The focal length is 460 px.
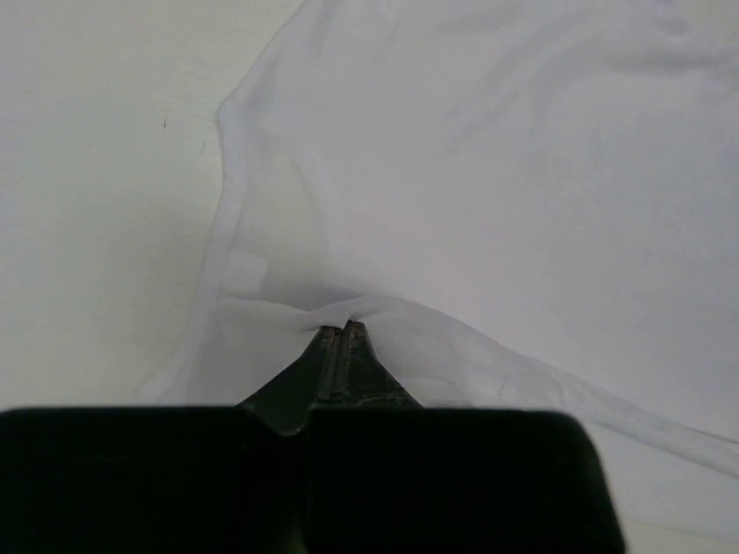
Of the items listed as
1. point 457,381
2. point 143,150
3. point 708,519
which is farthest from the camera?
point 708,519

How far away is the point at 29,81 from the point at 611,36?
0.34 meters

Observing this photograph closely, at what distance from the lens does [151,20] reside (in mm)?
253

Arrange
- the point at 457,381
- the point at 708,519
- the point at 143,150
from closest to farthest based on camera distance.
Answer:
the point at 143,150 → the point at 457,381 → the point at 708,519

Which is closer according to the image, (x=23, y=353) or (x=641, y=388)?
(x=23, y=353)

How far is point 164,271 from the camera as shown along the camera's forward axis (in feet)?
0.88

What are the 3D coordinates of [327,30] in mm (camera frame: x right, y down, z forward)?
(-19, -145, 260)

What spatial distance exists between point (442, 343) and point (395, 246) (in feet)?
0.23

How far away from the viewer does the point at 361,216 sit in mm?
274

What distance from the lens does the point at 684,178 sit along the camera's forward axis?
28.6 cm

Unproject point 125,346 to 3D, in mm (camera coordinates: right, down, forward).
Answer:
(-143, 40, 273)

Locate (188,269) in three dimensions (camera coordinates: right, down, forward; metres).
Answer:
(-0.103, -0.007, 0.270)

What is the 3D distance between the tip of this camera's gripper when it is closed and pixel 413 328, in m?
0.14

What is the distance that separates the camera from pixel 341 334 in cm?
13.0

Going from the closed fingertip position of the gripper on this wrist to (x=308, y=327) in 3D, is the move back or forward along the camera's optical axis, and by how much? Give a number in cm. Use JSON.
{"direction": "forward", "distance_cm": 12.8}

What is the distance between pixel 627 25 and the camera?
0.27 m

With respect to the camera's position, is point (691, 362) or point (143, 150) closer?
point (143, 150)

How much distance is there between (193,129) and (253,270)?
3.48 inches

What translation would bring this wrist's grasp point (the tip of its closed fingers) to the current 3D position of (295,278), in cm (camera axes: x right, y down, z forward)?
(-3.4, -1.8, 12.6)

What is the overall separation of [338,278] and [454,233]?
0.08 meters

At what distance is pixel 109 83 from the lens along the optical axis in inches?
10.06

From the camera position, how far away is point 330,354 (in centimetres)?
11.1

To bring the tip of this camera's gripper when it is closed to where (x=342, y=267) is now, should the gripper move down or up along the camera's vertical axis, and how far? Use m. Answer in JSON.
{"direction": "up", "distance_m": 0.025}

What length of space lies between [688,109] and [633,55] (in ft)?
0.16

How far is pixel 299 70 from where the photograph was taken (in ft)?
0.86
